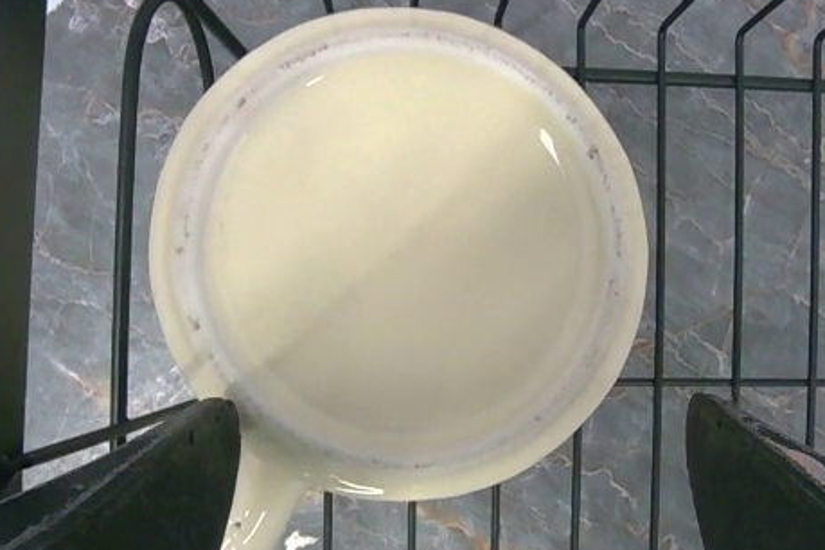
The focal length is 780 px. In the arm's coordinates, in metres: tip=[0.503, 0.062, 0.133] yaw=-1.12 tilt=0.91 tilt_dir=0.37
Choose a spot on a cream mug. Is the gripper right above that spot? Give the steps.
Cream mug: pixel (401, 229)
Where the gripper would land: (458, 417)
Gap right in the image ≈ -0.011 m
Gap up in the image ≈ 0.037 m
Image right, in the arm's axes = (cos(yaw), sin(yaw)) = (cos(-1.12), sin(-1.12)) = (0.436, -0.900)
Image up, in the arm's axes = (-sin(yaw), cos(yaw)) = (0.900, 0.436)
Move = gap right · image right + gap up · image up = -0.011 · (0.436, -0.900) + 0.037 · (0.900, 0.436) = (0.029, 0.026) m
Target = tip + move = (0.503, 0.062) + (0.029, 0.026) = (0.532, 0.088) m
Distance to move = √(0.029² + 0.026²) = 0.039 m
Lined up (within 0.02 m)? 0.039 ≥ 0.02, so no
